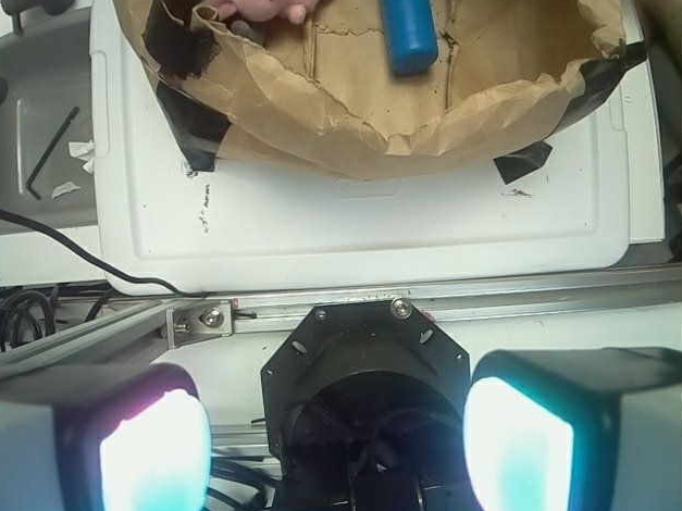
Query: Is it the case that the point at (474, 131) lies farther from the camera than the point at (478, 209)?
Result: No.
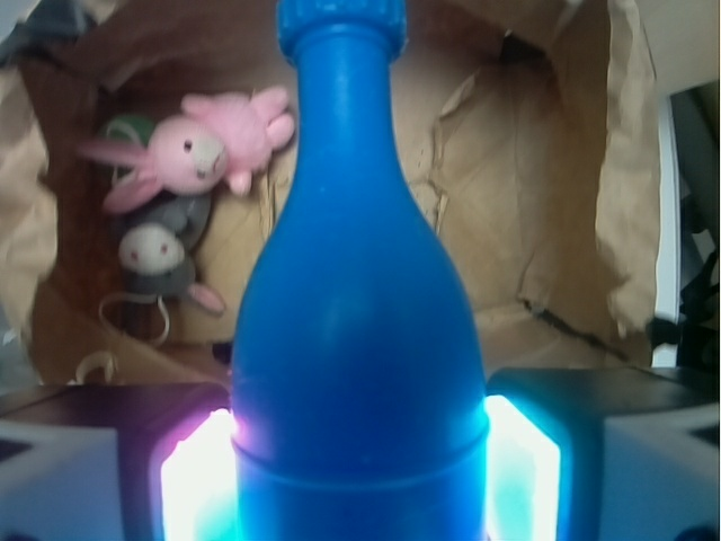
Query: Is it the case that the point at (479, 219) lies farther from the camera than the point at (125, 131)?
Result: Yes.
